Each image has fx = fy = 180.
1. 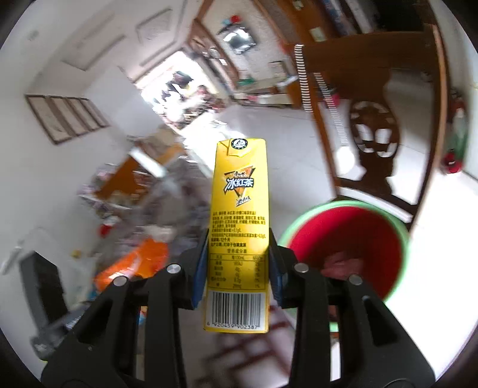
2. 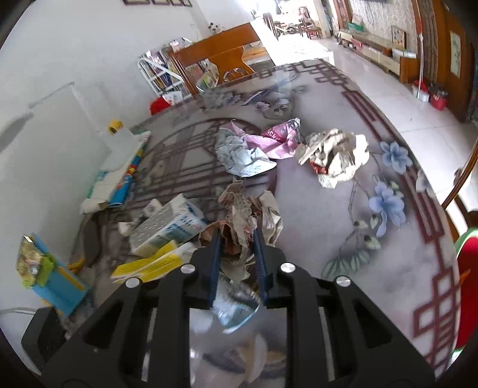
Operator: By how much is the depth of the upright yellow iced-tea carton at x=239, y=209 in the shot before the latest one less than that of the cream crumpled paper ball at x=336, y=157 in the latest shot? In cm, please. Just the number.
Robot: 7.0
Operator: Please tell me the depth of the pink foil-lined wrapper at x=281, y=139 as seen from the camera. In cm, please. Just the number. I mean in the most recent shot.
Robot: 25.8
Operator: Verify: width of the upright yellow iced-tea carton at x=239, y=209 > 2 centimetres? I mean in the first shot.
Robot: Yes.
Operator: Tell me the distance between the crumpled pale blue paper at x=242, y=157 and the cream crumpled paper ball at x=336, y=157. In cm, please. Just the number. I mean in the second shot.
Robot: 12.6
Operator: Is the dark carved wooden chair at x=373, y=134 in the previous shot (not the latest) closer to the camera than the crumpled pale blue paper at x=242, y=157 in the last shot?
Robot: No.
